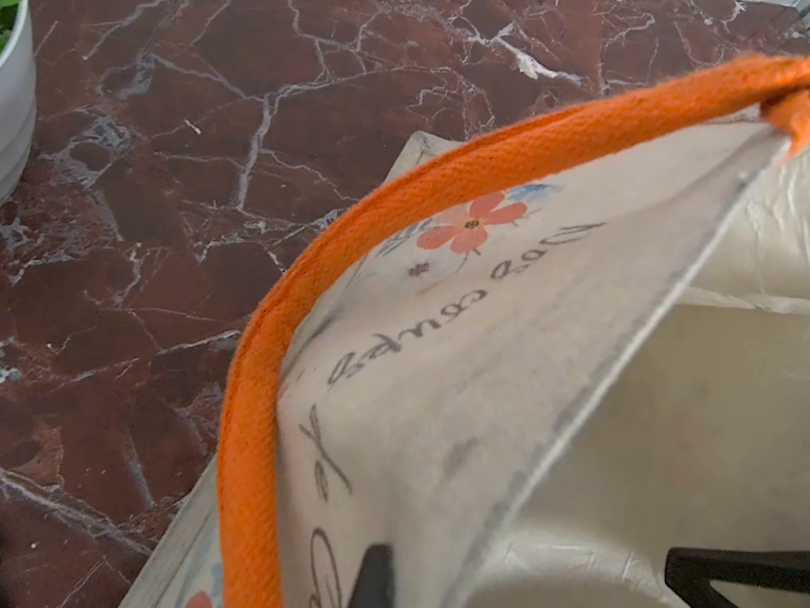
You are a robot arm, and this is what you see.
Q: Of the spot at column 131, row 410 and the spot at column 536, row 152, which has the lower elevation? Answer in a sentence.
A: The one that's lower is the spot at column 131, row 410.
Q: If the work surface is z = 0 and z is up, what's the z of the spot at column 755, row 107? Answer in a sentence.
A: Measured up from the work surface, the spot at column 755, row 107 is at 26.6 cm.
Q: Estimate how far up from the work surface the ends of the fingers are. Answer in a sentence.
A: To bring its tips level with the work surface, the hand must descend 22.5 cm.
